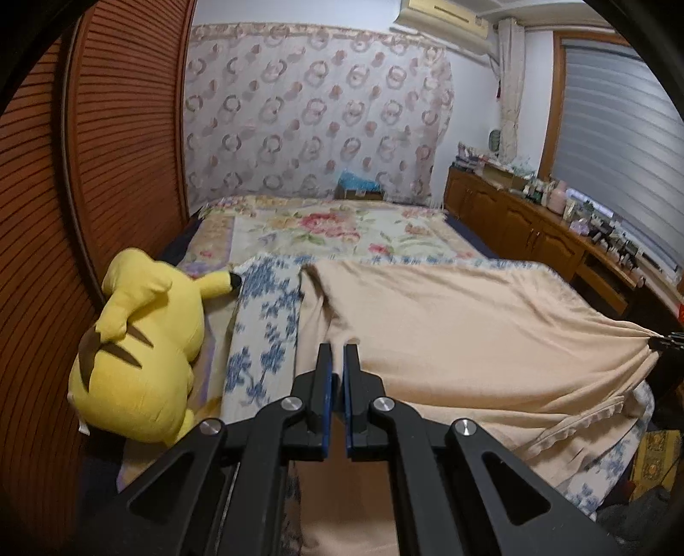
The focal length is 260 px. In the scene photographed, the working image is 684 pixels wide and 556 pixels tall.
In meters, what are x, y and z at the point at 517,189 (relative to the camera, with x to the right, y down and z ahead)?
(1.319, -0.705, 1.533)

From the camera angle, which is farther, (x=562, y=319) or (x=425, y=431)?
(x=562, y=319)

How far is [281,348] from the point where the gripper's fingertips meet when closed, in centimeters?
14.6

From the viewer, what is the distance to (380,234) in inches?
46.92

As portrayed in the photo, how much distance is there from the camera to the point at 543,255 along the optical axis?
1268mm

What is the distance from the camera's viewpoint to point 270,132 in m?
1.713

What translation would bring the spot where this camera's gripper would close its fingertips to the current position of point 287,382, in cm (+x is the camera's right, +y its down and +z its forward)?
(-4.8, 5.5, 9.7)

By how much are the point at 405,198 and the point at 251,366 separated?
7.369 ft

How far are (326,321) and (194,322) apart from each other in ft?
1.128

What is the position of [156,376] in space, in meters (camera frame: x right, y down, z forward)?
(-0.290, 0.145, 0.324)

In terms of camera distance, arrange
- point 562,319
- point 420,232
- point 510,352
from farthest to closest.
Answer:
point 420,232 > point 562,319 > point 510,352

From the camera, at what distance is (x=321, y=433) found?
6.8cm

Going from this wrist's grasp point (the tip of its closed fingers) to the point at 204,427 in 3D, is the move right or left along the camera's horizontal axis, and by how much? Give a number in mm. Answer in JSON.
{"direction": "left", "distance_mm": 38}

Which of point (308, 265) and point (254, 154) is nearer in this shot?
point (308, 265)

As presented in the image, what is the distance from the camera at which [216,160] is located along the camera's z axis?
68.17 inches

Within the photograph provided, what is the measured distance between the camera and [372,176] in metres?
2.077

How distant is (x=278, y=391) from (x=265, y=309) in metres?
0.115

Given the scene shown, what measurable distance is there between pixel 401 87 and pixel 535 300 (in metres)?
2.070

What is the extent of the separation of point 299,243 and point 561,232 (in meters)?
1.481

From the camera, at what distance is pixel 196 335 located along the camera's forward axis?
18.98 inches

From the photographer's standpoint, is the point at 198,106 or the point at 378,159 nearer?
the point at 198,106

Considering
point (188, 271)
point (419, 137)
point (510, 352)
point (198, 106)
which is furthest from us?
point (419, 137)

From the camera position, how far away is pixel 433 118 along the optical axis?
1.810 meters

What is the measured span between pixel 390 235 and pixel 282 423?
3.926 ft

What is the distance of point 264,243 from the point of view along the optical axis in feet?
3.246

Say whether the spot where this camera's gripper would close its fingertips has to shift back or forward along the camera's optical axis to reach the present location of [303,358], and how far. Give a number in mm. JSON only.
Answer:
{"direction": "forward", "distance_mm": 113}

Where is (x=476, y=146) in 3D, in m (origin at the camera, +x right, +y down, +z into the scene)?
(1.324, -1.346, 2.048)
